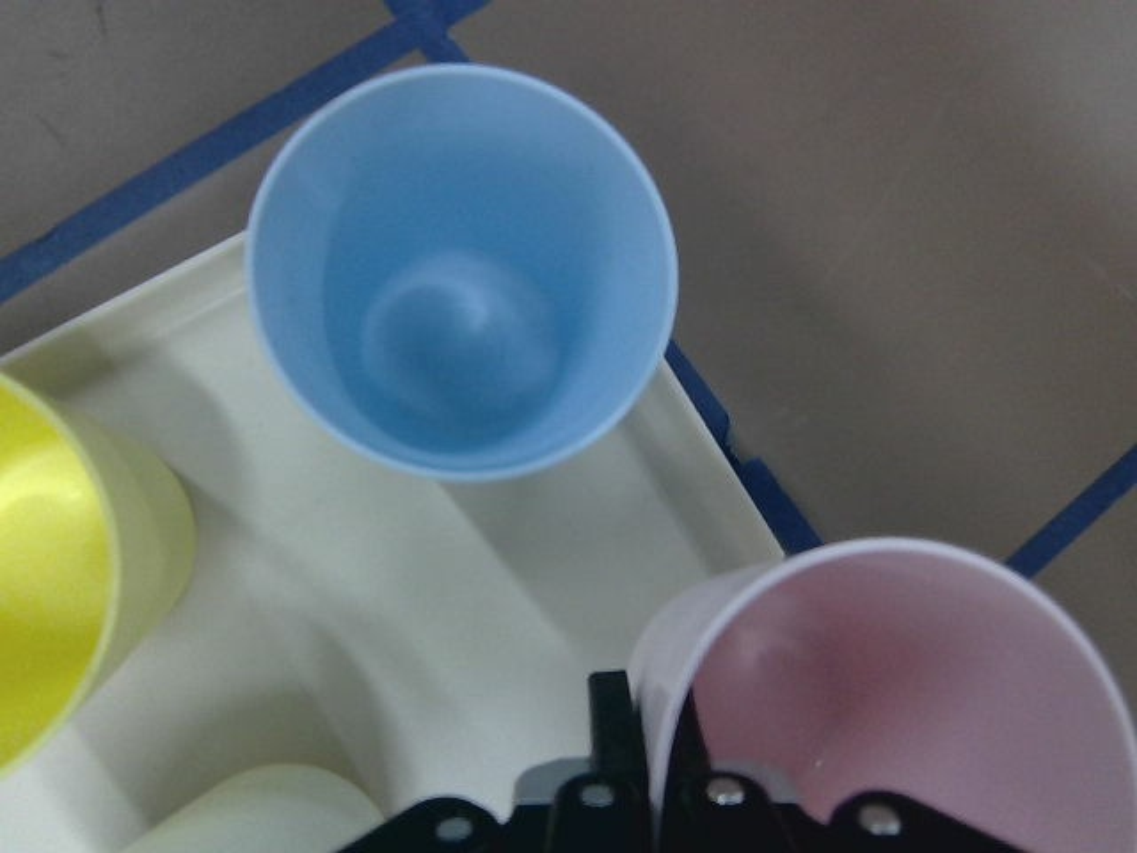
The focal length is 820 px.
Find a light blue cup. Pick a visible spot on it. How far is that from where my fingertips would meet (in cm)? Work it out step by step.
Where the fingertips would meet: at (637, 725), depth ≈ 16.0 cm
Light blue cup: at (462, 269), depth ≈ 22.6 cm
Ahead = object depth − fingertip depth = 22.6 − 16.0 = 6.6 cm
Right of the fingertips ≈ -4.3 cm
Down from the fingertips ≈ -10.2 cm
Distance = √(ahead² + right² + down²) = √(6.6² + (-4.3)² + (-10.2)²) = 12.9 cm
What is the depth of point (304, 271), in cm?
16.8
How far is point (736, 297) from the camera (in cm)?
24.7
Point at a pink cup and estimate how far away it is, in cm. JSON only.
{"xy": [887, 693], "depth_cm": 19.3}
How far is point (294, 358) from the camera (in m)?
0.153
